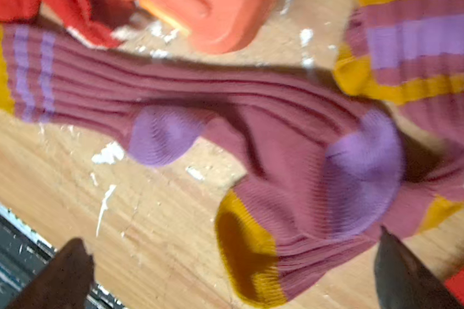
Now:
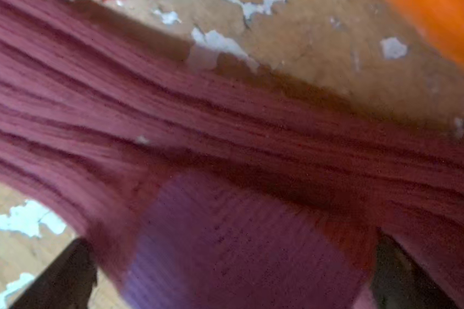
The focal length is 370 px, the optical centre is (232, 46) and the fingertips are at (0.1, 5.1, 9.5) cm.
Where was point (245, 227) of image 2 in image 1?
[169, 124]
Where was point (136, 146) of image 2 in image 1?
[135, 102]
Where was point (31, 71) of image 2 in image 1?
[96, 79]
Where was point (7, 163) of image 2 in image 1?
[94, 121]
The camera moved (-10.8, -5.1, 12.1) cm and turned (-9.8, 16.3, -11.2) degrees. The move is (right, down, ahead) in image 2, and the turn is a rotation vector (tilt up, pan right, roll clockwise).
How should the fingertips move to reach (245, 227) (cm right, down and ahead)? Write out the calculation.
Same point in image 1: (169, 124)
Lens distortion: small
Without the rotation = (169, 124) rotated by (9.8, -16.3, 11.2) degrees = (45, 38)
Parallax in x = 45 - 245 = -200 px
Pixels from centre = 45 - 232 = -187 px
Depth = (focal length × move right - pixels from centre × move ahead) / parallax = (370 × (-10.8) - (-187) × 12.1) / (-200) = (-3996 - (-2262.7)) / (-200) = -1733.3 / (-200) = 8.7 cm
Right of the camera ≈ 0.3 cm
Down from the camera ≈ 4.0 cm
From the fingertips = (right, down, depth) - fingertips = (0.3, 4.0, 8.7) - (0.1, 5.1, 9.5) = (0.2, -1.1, -0.8) cm
Would closing now pinch that exact spot? maybe
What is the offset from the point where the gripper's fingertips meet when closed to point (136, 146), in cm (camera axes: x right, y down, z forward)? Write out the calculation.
Same point in image 1: (135, 102)
Lens distortion: small
Without the rotation = (135, 102) rotated by (9.8, -16.3, 11.2) degrees = (7, 8)
Parallax in y = 8 - 146 = -138 px
Pixels from centre = 8 - 46 = -38 px
Depth = (focal length × move down - pixels from centre × move ahead) / parallax = (370 × (-5.1) - (-38) × 12.1) / (-138) = (-1887 - (-459.8)) / (-138) = -1427.2 / (-138) = 10.3 cm
Right of the camera ≈ -2.7 cm
Down from the camera ≈ 2.6 cm
From the fingertips = (right, down, depth) - fingertips = (-2.7, 2.6, 10.3) - (0.1, 5.1, 9.5) = (-2.8, -2.5, 0.8) cm
Would closing now pinch that exact spot? no
